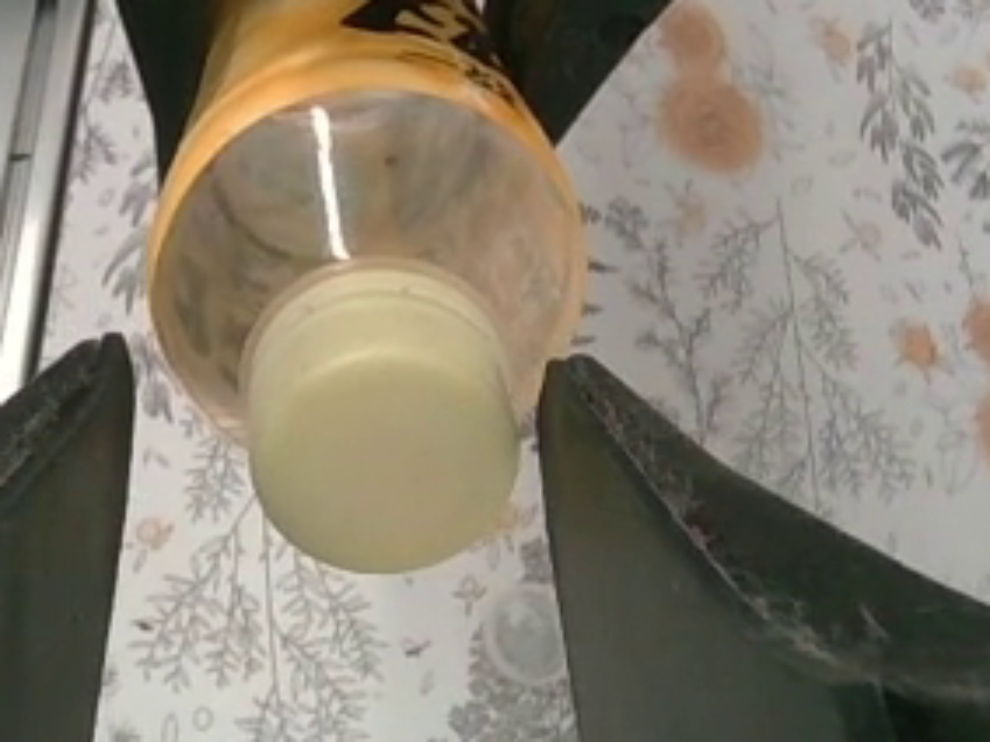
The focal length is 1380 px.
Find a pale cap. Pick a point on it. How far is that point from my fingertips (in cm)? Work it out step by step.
Where the fingertips would meet: at (333, 382), depth ≈ 14.9 cm
Pale cap: at (372, 421), depth ≈ 14.7 cm
Ahead = object depth − fingertip depth = 14.7 − 14.9 = -0.2 cm
Right of the fingertips ≈ 0.4 cm
Down from the fingertips ≈ 0.4 cm
Straight-line distance = √(ahead² + right² + down²) = √((-0.2)² + 0.4² + 0.4²) = 0.6 cm
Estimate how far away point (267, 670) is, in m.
0.452
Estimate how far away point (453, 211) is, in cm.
17.3
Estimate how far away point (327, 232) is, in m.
0.171
